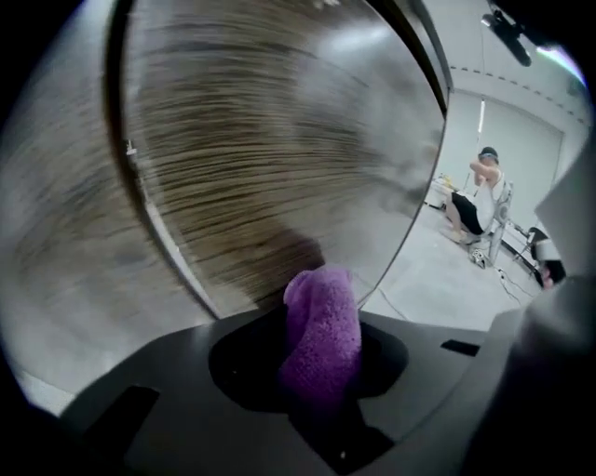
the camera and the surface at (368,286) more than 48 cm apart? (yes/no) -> No
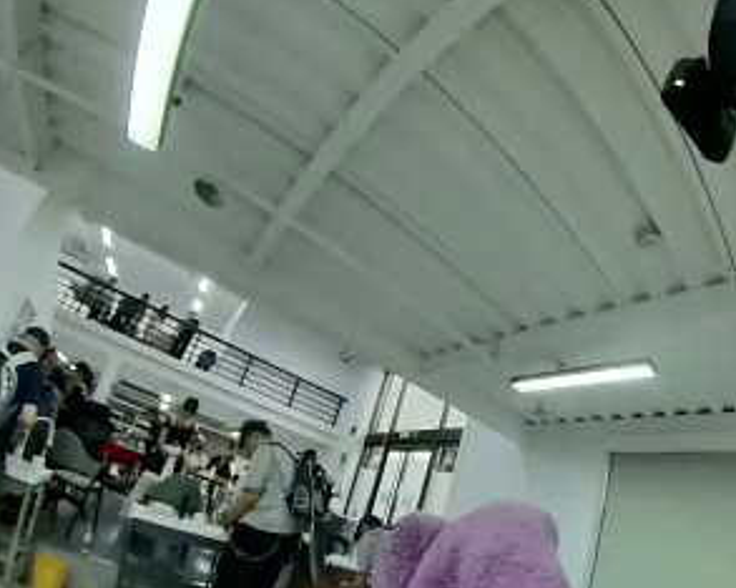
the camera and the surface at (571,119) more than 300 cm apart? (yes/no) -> No
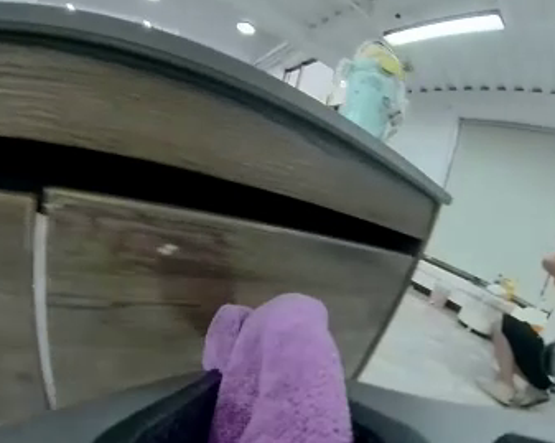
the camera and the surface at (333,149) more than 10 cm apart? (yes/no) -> Yes
